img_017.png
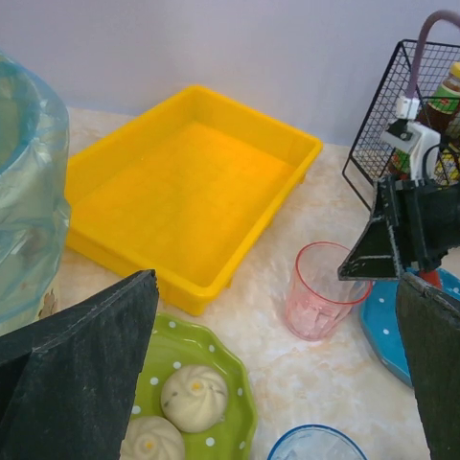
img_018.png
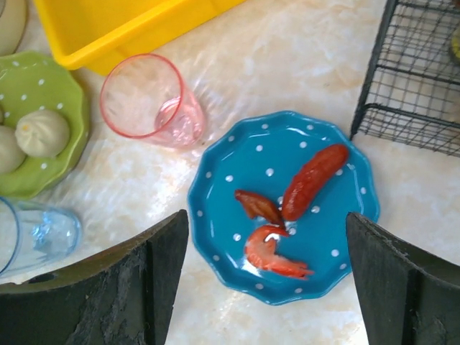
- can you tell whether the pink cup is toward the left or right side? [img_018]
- Left.
